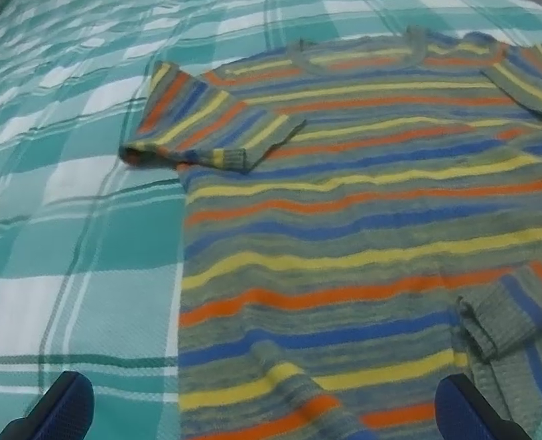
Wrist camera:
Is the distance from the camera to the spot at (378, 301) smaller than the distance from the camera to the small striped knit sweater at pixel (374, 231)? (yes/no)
yes
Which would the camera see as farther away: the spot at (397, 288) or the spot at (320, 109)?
spot at (320, 109)
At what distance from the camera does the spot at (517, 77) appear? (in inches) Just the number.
15.1
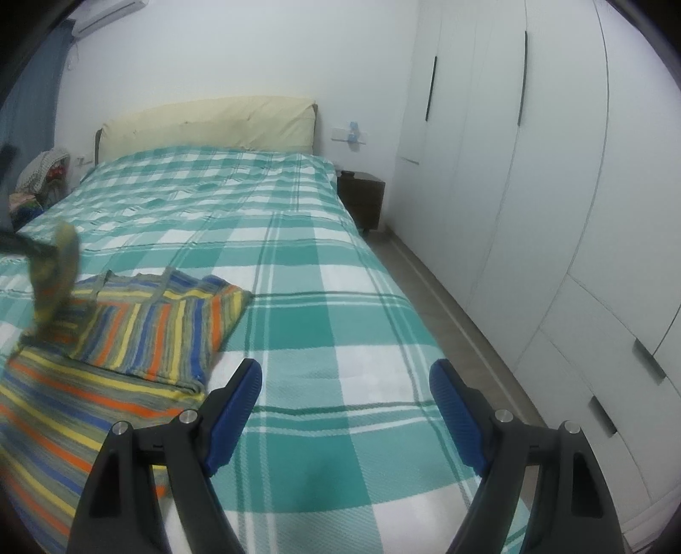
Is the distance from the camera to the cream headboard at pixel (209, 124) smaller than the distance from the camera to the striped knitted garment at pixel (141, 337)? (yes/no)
no
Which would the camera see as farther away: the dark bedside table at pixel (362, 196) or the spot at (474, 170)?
dark bedside table at pixel (362, 196)
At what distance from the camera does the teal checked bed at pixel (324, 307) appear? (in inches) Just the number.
13.1
